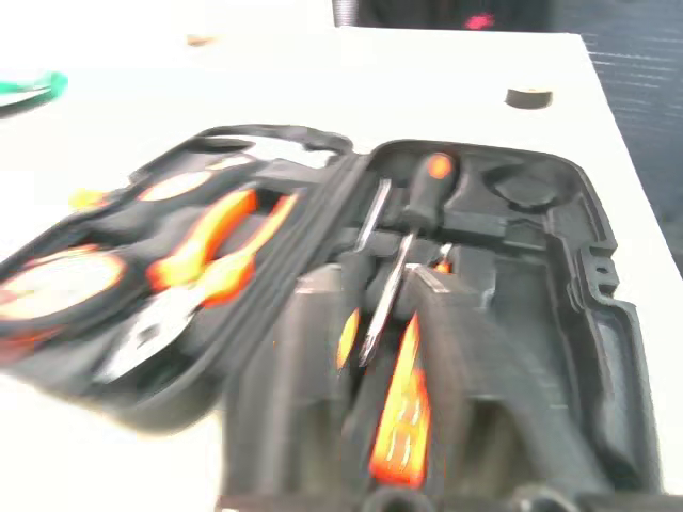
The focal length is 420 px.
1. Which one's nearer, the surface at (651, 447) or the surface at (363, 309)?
the surface at (651, 447)
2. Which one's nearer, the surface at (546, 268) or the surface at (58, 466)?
the surface at (58, 466)
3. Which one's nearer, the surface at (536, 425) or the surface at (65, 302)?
the surface at (536, 425)
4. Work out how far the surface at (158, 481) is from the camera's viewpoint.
153 millimetres
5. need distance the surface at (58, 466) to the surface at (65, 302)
64 millimetres
